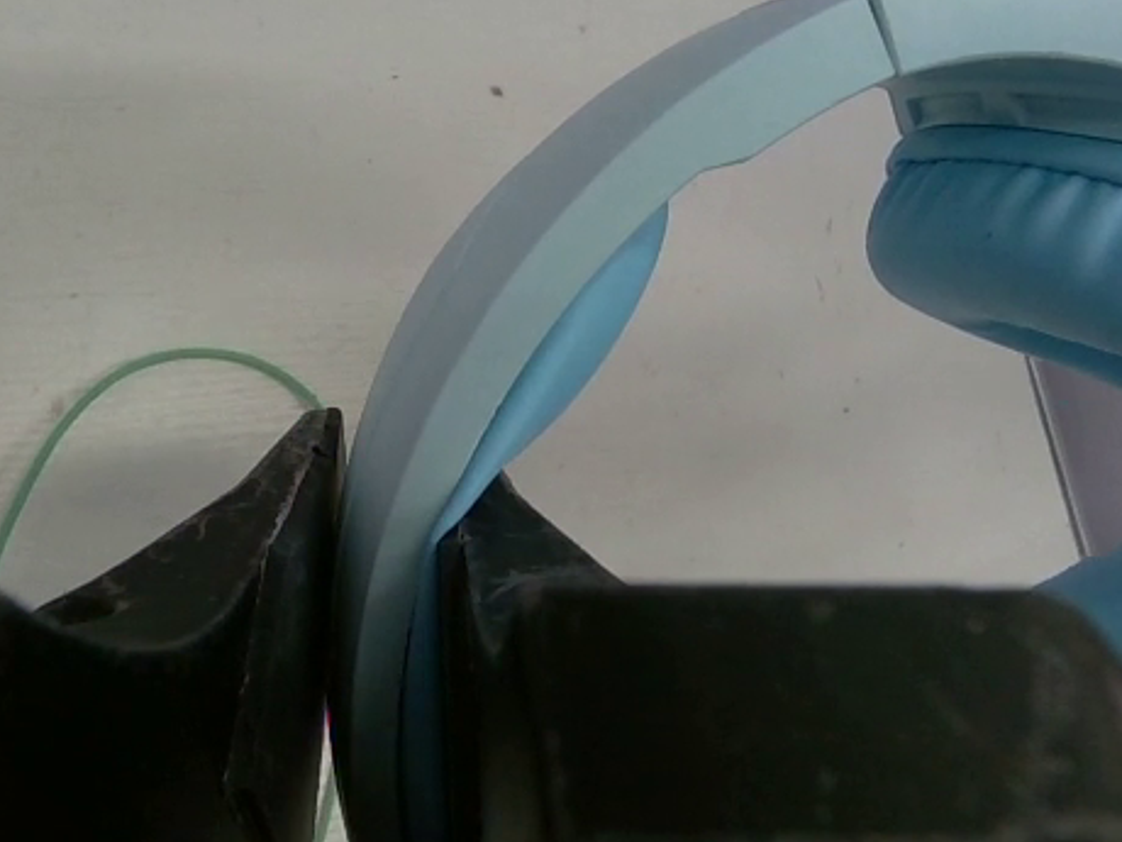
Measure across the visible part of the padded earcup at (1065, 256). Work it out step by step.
Actual size ≈ 2.8 cm
Endpoints: (1035, 354), (1102, 140)
Size in the image = √((1102 - 1035)² + (354 - 140)²) = 224 px
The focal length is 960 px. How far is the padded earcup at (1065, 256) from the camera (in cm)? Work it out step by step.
Depth = focal length × actual size / size in the image = 960 × 2.8 / 224 = 12.0 cm
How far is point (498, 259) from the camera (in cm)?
9.9
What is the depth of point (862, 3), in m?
0.096
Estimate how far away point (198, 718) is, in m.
0.050
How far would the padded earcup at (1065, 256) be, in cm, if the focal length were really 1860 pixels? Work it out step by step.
Depth = focal length × actual size / size in the image = 1860 × 2.8 / 224 = 23.2 cm
